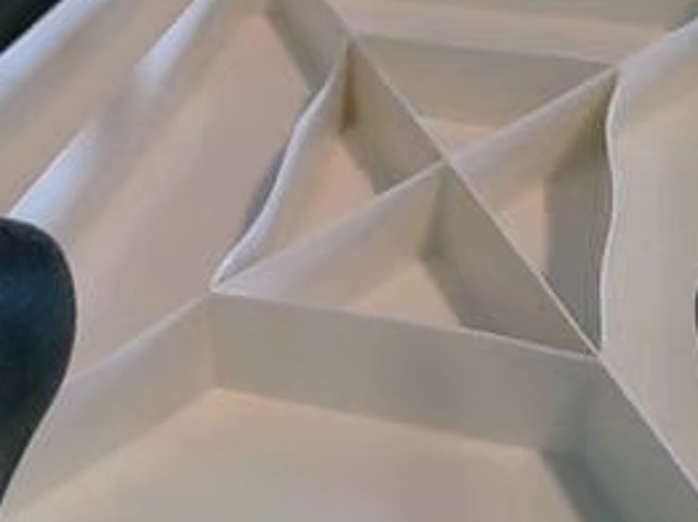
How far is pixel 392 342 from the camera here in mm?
214

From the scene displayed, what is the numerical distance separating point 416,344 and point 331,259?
1.58 inches

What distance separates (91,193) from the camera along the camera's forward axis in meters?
0.286

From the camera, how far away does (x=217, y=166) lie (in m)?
0.304

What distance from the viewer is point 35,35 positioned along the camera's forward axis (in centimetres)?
34.7

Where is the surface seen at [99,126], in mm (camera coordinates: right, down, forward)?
(-70, -38, 303)

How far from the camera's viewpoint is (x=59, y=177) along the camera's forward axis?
28.0 cm

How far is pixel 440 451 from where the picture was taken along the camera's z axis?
0.214 m

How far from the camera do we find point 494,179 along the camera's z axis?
279 mm

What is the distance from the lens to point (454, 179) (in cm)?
26.1

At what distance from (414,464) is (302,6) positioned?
21.5 centimetres

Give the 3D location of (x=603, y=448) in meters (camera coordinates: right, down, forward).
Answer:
(0.046, 0.034, 0.203)

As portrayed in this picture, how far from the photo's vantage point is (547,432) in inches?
8.32

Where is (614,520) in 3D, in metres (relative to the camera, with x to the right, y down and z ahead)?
(0.047, 0.046, 0.198)
